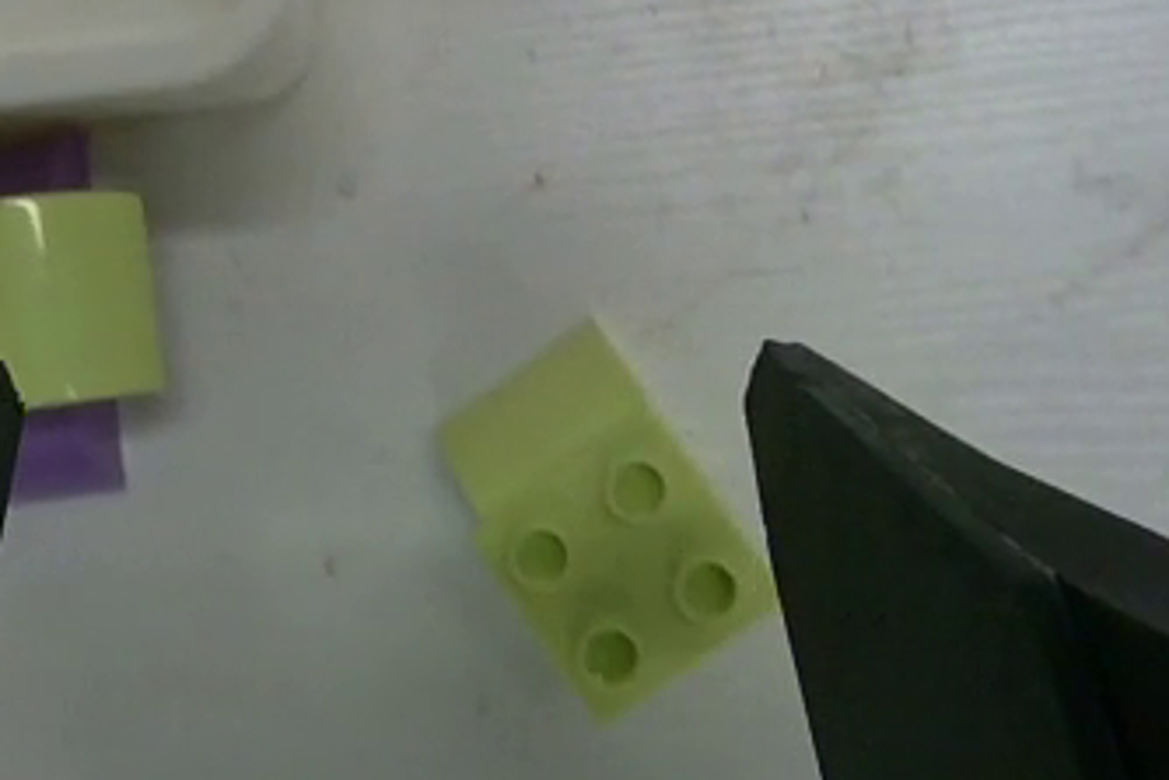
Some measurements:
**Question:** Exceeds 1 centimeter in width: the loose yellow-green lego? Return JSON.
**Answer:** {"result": true}

